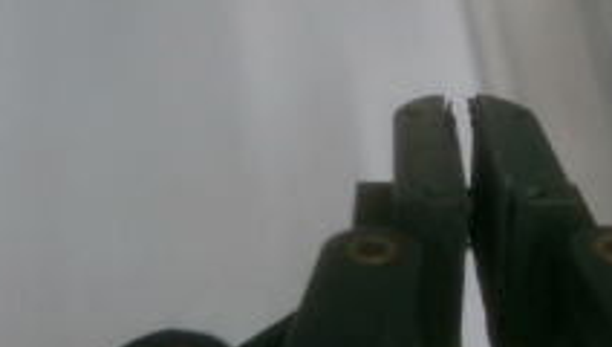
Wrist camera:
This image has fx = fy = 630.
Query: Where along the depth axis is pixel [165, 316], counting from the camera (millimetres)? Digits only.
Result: 170
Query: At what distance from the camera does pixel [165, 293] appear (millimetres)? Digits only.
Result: 171
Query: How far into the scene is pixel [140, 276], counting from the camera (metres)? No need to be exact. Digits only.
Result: 0.17
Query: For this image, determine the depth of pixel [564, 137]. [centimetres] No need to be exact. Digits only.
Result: 17
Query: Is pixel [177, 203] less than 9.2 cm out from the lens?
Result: No
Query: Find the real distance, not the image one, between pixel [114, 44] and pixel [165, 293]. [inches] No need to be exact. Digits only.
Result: 3
